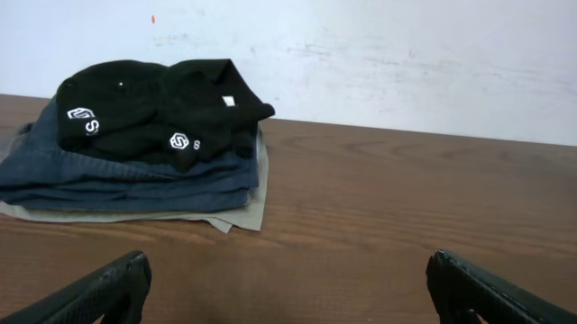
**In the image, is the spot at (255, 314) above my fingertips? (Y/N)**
N

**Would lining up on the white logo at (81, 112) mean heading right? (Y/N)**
N

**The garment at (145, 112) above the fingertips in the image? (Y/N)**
Y

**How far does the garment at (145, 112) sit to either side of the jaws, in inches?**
Left by 6.0 inches

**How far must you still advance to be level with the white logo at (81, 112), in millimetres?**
212 millimetres

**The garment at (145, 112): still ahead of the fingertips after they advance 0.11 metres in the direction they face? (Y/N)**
Y

